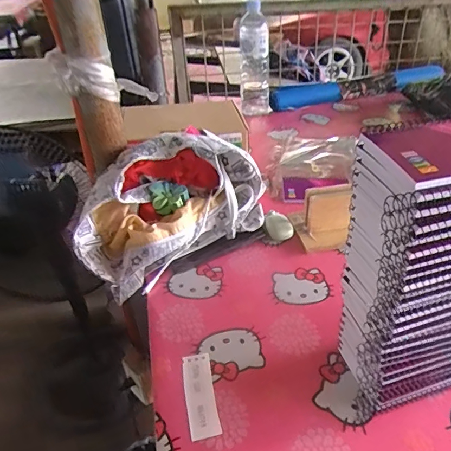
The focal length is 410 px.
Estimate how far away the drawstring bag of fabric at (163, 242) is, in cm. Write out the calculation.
Edge pixels: (77, 257), (253, 159)
Real span ≈ 31.1 cm
Span in pixels = √((253 - 77)² + (257 - 159)²) = 201 px
Distance = focal length · real span / span in pixels = 410 · 31.1 / 201 = 63.4 cm
